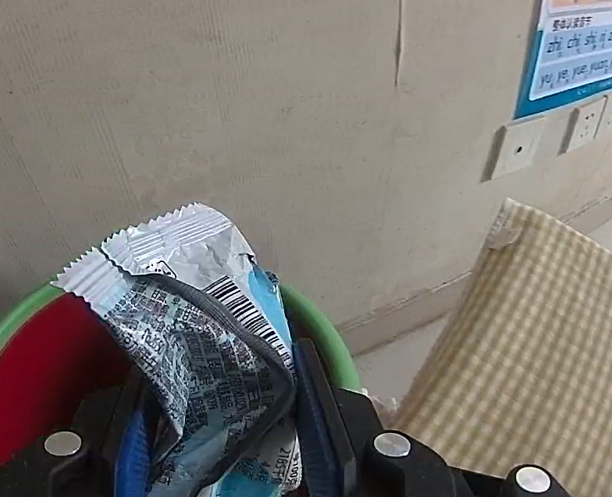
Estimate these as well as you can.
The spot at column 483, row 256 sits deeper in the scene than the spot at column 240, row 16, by 1.9 inches.
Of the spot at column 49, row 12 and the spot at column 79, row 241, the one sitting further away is the spot at column 79, row 241.
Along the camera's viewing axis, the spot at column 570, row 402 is 10.6 inches out.
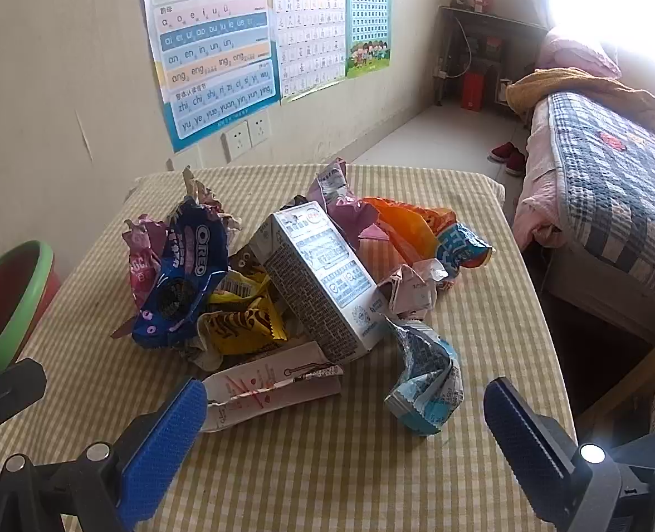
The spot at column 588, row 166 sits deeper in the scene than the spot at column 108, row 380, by 6.1 inches.
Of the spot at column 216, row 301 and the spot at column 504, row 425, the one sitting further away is the spot at column 216, row 301.
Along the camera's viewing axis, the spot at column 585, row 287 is 15.4 inches out.
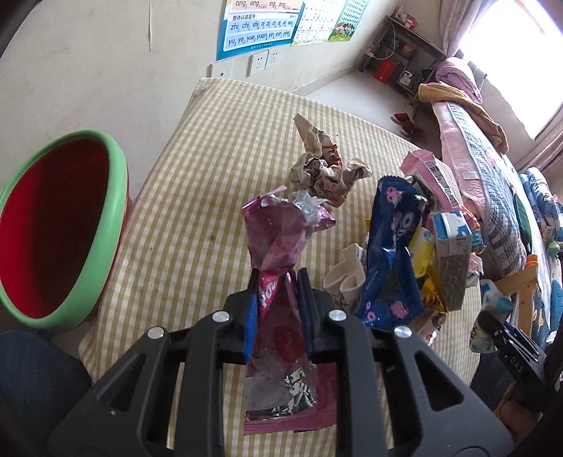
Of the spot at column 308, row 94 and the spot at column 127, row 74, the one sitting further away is the spot at column 308, row 94.
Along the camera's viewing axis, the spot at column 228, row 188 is 8.6 inches out.
